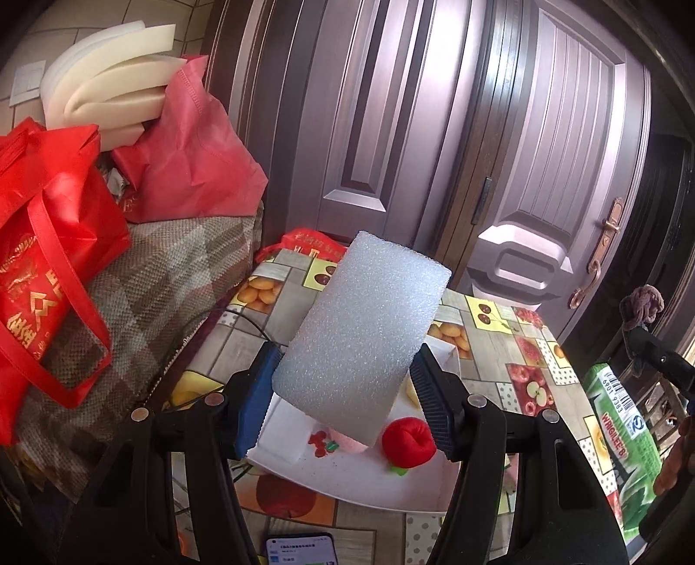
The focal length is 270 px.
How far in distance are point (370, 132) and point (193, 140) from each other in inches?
21.53

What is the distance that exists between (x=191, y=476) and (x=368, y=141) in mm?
853

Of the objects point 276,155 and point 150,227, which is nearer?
point 150,227

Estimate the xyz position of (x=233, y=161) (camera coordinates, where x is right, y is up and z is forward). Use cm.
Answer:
(-21.8, 24.3, 45.4)

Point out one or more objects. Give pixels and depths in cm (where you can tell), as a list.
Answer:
- table (491, 348): 52.5 cm
- green sack (617, 435)
- white foam slab (363, 348): 10.6 cm
- white tray (348, 476): 26.5 cm
- phone (300, 550)
- red soft ball (408, 441): 27.4 cm

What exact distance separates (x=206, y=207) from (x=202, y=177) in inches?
2.55

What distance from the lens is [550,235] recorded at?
77.8 centimetres

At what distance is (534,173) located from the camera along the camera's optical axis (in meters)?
0.68

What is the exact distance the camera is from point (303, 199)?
2.835 ft

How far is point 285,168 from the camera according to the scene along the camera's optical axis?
749mm

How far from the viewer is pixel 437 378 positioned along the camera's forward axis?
8.8 cm

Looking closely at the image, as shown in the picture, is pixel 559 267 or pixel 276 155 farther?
pixel 559 267

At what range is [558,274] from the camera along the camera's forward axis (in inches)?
33.28

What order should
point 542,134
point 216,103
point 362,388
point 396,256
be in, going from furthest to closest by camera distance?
point 542,134, point 216,103, point 396,256, point 362,388

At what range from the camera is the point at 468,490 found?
4.1 cm

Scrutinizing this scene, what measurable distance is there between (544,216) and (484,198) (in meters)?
0.35

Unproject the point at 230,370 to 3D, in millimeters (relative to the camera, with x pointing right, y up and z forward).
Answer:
(-167, -125, 354)

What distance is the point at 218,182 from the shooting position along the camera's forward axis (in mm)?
433
